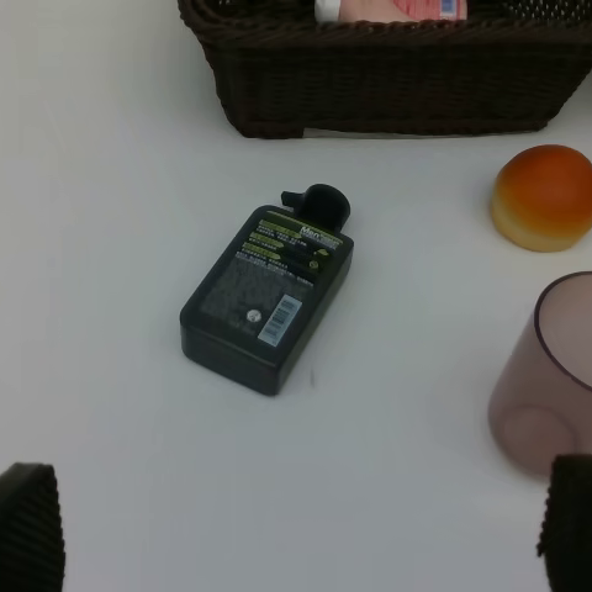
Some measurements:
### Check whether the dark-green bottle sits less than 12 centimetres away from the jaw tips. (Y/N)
N

